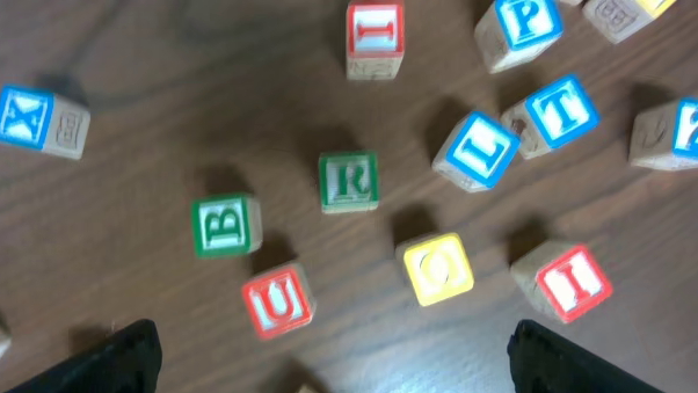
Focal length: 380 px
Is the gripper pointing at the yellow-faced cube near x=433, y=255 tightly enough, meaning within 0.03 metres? no
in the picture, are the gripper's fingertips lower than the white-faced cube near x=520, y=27 yes
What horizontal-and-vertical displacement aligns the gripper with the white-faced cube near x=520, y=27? right: 0.099 metres / up: 0.072 metres
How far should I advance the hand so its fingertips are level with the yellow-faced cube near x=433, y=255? 0.092 metres
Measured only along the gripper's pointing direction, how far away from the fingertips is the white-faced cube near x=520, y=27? 0.147 metres
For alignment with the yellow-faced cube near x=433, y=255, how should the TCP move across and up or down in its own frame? right: 0.053 metres / down: 0.034 metres
